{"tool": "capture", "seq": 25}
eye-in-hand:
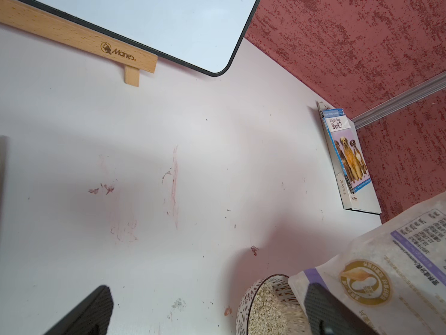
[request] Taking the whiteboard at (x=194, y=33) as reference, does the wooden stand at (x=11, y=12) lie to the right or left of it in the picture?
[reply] left
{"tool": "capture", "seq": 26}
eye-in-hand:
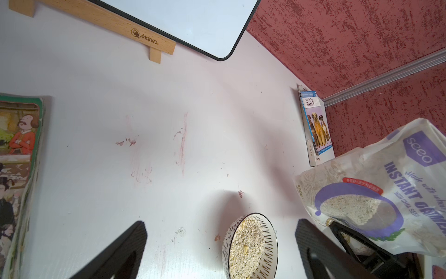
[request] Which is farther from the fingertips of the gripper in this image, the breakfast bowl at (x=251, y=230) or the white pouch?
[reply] white pouch
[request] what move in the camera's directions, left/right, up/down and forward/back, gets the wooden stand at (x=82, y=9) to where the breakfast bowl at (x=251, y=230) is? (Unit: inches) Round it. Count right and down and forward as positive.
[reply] [9, 11, 3]
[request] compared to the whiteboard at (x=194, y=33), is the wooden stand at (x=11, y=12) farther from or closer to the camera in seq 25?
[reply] closer
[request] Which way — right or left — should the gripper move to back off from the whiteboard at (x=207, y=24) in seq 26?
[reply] right
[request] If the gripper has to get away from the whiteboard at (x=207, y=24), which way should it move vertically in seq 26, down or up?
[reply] down
